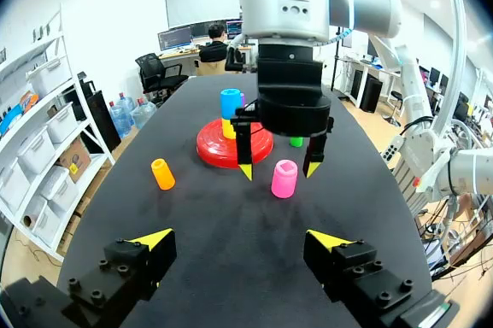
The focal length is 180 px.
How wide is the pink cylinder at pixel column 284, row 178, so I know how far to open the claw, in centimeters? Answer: Roughly 3 cm
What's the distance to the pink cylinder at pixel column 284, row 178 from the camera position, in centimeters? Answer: Roughly 26 cm
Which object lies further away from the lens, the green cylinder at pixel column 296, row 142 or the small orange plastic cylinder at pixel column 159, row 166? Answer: The green cylinder
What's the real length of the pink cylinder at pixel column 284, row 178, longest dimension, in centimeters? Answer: Roughly 6 cm
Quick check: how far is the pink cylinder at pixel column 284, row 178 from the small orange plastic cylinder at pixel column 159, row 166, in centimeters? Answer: Roughly 21 cm
